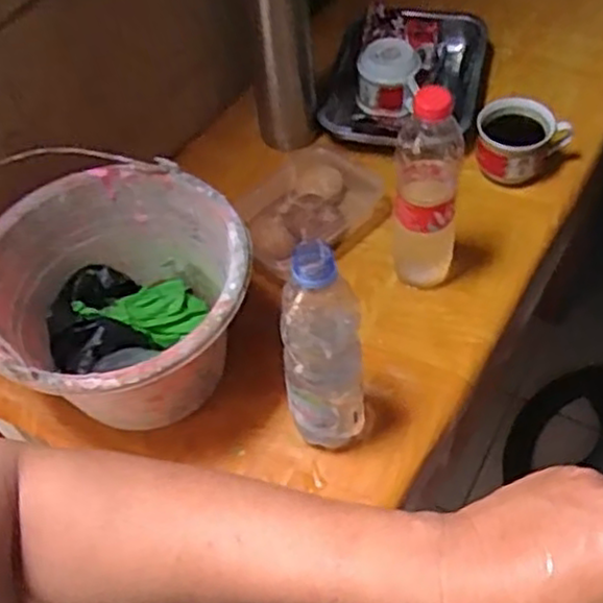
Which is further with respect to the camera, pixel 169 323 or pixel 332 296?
pixel 169 323

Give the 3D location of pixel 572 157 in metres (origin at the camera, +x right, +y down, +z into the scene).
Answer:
(0.332, -0.175, 0.910)

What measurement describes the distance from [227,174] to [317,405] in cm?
48.9

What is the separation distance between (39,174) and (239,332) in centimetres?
28.1

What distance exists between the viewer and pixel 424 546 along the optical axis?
1.116 ft

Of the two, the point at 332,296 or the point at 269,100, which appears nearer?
the point at 332,296

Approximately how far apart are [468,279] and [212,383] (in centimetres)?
31.2

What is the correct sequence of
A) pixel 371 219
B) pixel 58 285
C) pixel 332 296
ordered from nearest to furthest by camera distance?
pixel 332 296 < pixel 58 285 < pixel 371 219

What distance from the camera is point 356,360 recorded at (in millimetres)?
616

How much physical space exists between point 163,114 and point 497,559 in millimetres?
1015

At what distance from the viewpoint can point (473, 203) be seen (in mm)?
896

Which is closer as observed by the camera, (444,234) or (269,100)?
(444,234)

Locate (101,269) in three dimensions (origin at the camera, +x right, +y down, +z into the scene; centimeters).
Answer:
(-20.7, -3.1, 78.2)

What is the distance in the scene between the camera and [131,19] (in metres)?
1.04

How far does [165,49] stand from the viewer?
43.65 inches

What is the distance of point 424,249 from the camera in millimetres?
819

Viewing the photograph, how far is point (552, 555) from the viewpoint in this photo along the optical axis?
319 mm

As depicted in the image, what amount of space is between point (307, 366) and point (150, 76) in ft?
2.32

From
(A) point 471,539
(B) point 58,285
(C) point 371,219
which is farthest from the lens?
(C) point 371,219

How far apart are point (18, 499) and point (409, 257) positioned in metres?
0.55

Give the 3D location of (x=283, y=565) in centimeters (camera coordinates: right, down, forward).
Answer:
(-0.8, 12.6, 34.3)

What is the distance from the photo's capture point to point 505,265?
824 millimetres

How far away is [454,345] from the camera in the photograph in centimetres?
76.9
